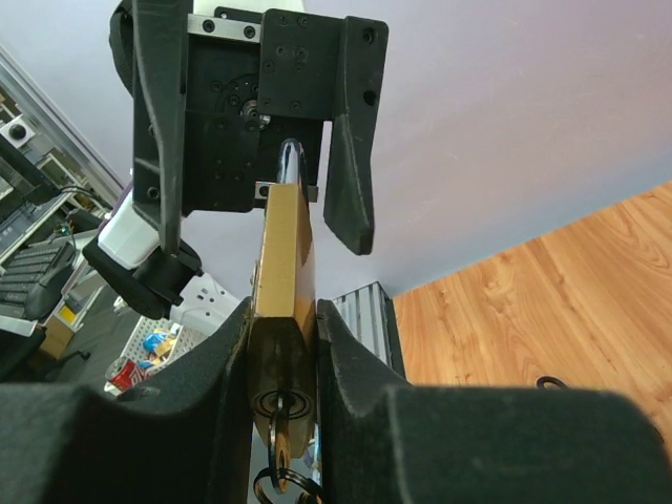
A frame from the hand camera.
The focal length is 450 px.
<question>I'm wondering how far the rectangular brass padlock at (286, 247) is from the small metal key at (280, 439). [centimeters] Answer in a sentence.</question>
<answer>Measured point to point, the small metal key at (280, 439) and the rectangular brass padlock at (286, 247) are 4.6 cm apart.</answer>
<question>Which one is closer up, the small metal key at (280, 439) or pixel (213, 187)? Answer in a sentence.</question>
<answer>Between the small metal key at (280, 439) and pixel (213, 187), the one that comes first in depth is the small metal key at (280, 439).</answer>
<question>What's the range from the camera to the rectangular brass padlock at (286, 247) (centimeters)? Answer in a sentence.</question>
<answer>The range from the camera to the rectangular brass padlock at (286, 247) is 11.4 cm.</answer>
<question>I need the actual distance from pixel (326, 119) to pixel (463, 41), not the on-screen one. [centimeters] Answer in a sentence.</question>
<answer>Between pixel (326, 119) and pixel (463, 41), the distance is 51.0 cm.</answer>
